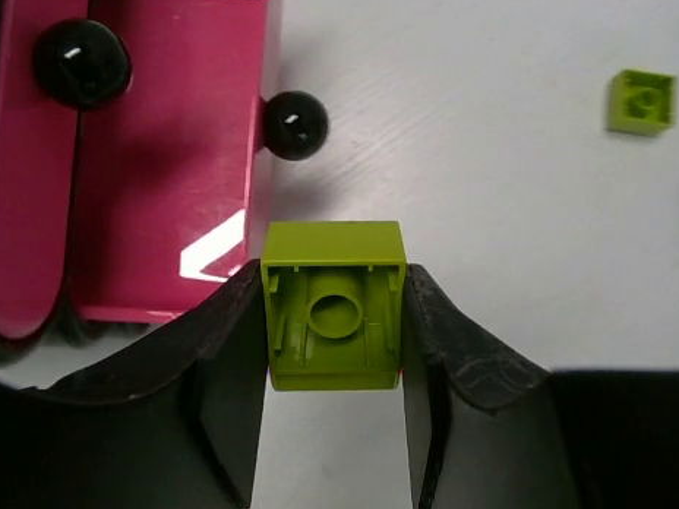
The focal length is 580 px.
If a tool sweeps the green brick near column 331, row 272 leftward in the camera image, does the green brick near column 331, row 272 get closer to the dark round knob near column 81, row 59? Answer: Yes.
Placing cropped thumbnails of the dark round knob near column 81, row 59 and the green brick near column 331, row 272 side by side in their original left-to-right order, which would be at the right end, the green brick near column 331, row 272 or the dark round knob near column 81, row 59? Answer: The green brick.
